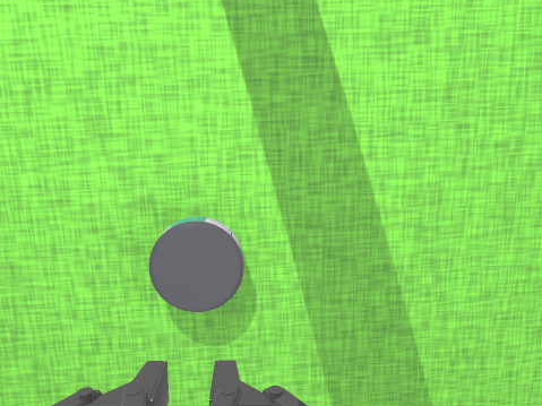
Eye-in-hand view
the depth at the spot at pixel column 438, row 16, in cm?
38.1 cm
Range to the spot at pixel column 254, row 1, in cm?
36.4 cm
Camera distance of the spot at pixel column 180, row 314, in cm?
39.3 cm
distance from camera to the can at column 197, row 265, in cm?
35.2 cm
